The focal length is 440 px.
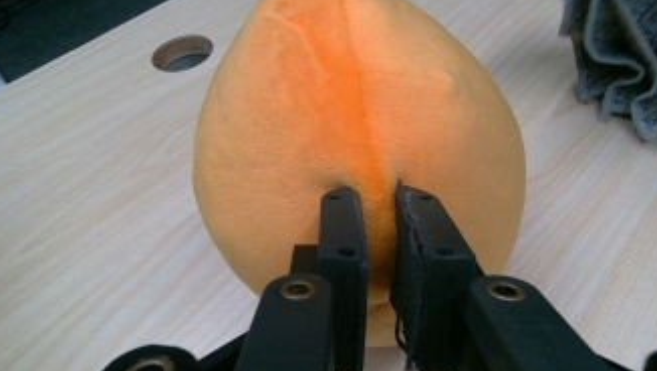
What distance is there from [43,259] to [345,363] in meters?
0.23

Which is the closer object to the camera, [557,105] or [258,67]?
[258,67]

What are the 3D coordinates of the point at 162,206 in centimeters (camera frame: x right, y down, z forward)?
(-9.7, 1.3, 25.7)

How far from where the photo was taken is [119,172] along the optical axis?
0.28 meters

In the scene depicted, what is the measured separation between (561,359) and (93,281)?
23.4cm

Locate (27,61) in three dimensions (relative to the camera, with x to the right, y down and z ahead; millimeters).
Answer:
(-1047, -431, 1542)

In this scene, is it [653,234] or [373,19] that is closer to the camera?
[373,19]

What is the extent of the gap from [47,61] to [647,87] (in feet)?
5.79

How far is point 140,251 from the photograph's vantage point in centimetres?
23.9

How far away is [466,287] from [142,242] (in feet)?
0.69

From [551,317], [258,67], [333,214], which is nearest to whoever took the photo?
[551,317]

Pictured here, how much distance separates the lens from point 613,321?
0.621ft

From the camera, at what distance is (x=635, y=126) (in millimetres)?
258

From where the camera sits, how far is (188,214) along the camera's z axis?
25.1 centimetres

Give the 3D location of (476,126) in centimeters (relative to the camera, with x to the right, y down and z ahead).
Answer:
(3.8, -1.5, 11.1)

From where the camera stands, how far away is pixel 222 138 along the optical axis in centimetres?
11.7

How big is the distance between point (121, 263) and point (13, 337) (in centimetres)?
5.9

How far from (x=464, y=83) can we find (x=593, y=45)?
18.4cm

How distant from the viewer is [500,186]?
0.12 meters

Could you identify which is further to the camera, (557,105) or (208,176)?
(557,105)

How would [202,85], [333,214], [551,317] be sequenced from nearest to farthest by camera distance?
1. [551,317]
2. [333,214]
3. [202,85]

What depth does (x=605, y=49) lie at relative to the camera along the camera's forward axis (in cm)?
24.7

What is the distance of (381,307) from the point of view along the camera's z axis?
0.332 ft
